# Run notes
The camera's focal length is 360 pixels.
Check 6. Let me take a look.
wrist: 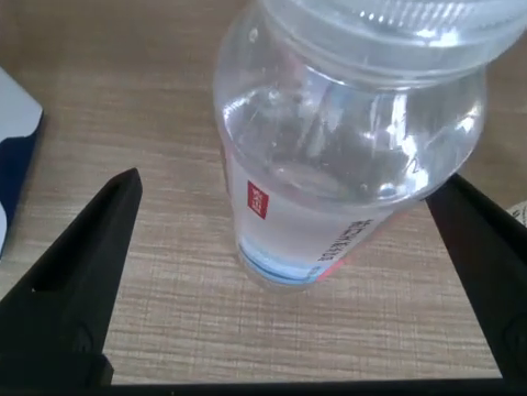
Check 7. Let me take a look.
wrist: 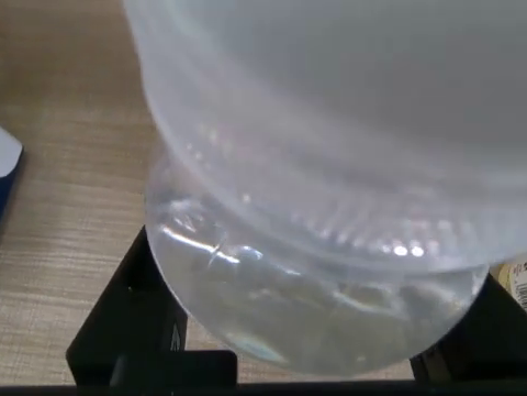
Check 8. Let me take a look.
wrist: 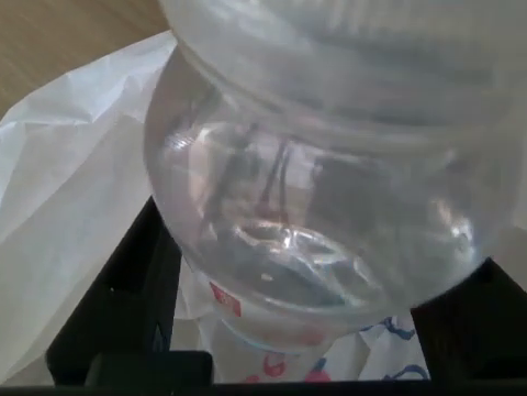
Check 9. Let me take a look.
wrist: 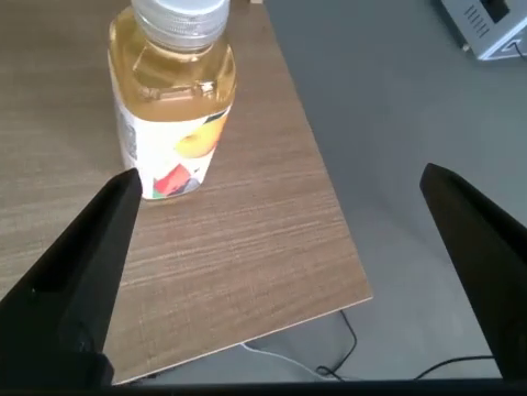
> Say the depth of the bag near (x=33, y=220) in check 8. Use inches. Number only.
5.3
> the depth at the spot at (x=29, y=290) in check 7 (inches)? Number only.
7.5
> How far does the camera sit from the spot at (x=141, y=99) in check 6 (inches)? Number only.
9.7
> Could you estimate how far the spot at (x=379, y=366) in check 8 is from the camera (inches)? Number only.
6.7
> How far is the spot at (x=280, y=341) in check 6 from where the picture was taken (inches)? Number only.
7.6
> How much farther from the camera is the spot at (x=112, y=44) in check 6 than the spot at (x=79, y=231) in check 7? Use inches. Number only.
2.3
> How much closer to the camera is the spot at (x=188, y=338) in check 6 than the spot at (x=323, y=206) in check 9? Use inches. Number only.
5.4
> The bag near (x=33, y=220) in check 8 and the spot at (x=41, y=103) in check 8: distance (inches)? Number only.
1.8
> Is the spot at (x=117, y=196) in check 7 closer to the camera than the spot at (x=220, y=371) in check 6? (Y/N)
N
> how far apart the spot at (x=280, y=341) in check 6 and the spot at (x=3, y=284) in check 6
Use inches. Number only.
6.2
